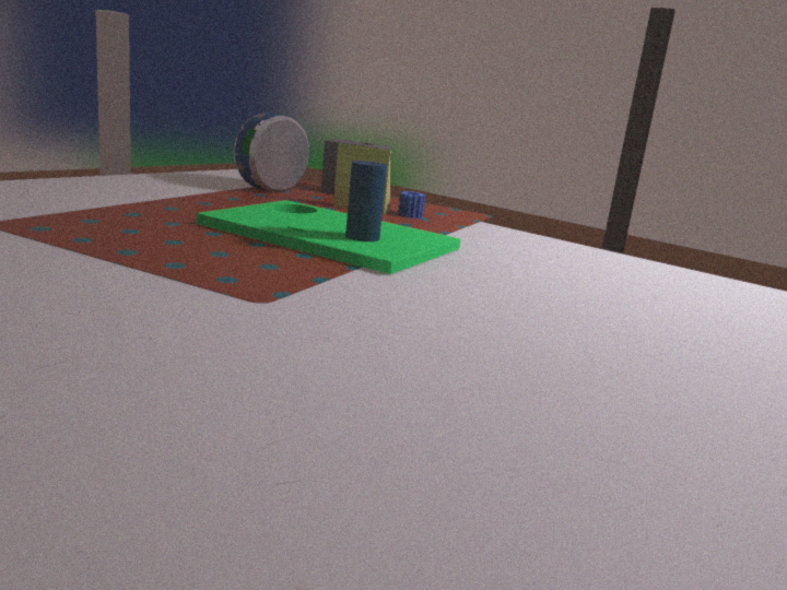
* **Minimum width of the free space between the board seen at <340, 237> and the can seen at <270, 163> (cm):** 7.8
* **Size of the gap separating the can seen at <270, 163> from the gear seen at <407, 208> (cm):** 13.4
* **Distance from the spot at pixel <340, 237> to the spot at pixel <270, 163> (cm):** 23.9
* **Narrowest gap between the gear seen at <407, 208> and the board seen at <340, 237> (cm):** 8.0
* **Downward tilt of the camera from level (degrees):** 17
